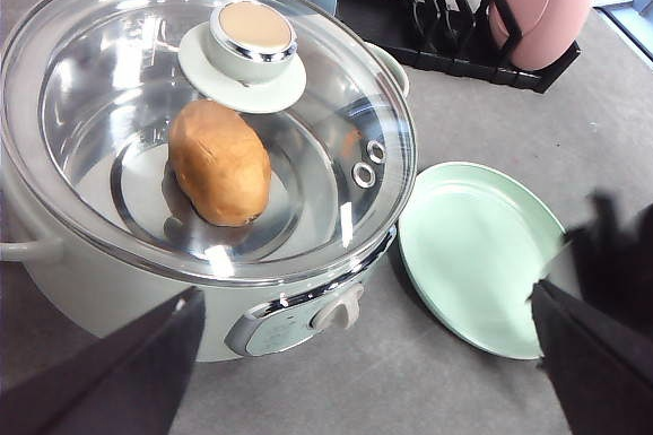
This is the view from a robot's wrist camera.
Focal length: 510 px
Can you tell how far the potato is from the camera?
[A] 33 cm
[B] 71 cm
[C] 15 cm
[A] 33 cm
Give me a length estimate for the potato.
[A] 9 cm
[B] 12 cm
[A] 9 cm
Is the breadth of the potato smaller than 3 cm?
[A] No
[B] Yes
[A] No
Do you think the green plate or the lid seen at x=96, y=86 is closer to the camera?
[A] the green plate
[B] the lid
[B] the lid
